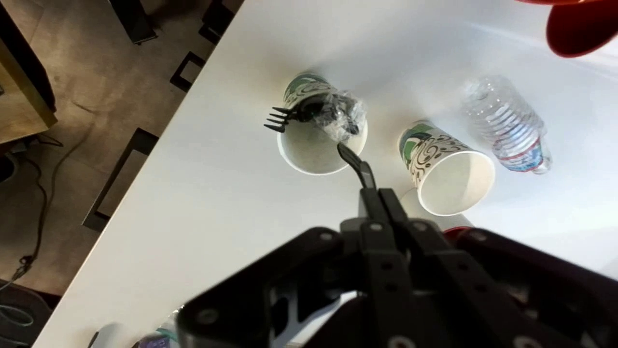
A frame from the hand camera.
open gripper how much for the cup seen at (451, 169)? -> I'd put it at 11.5 centimetres.
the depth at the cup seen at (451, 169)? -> The camera is 44.2 centimetres from the cup seen at (451, 169).
